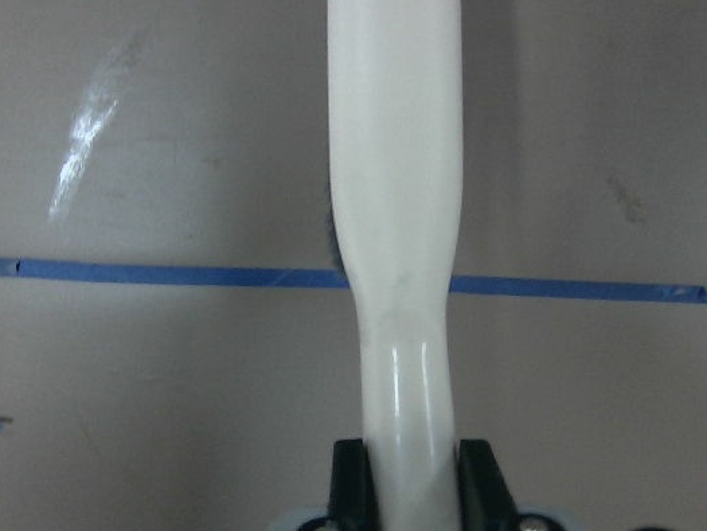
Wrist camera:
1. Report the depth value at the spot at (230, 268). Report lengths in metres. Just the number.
0.321
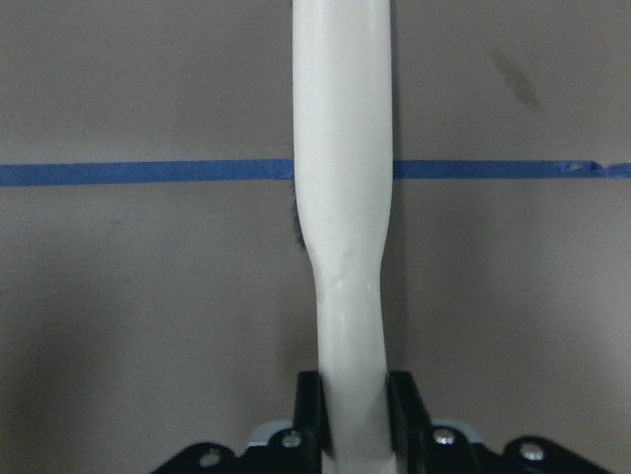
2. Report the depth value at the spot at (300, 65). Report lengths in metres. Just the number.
0.180
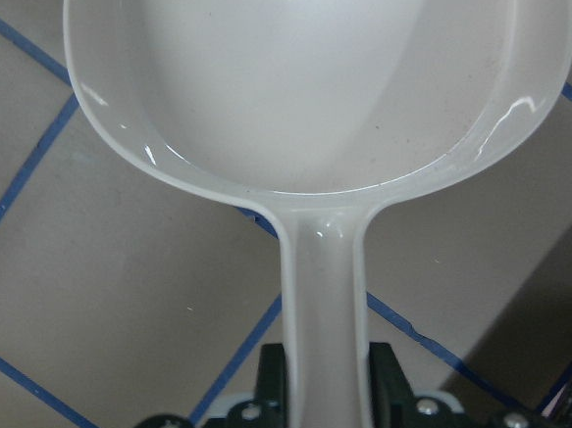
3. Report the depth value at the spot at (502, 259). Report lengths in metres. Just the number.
0.378
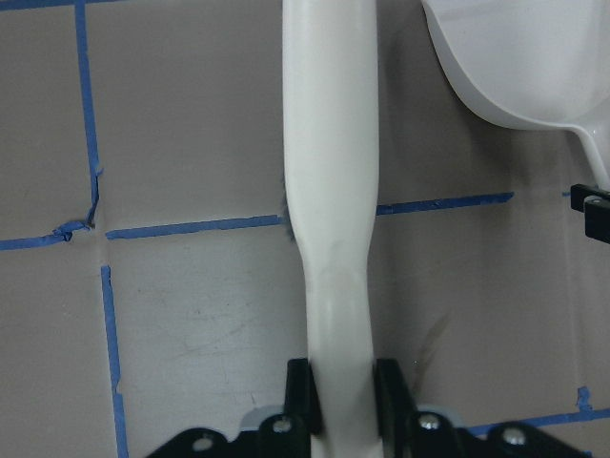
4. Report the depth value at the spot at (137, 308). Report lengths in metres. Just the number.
0.446
